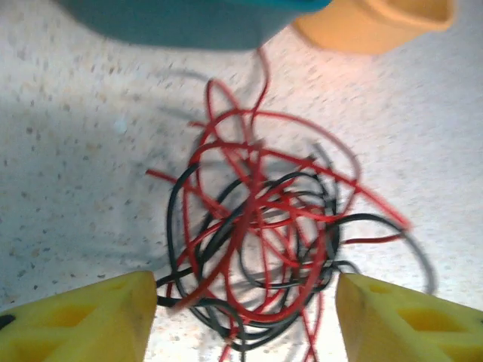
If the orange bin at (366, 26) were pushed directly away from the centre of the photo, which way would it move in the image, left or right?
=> right
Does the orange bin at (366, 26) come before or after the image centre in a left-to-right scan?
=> after
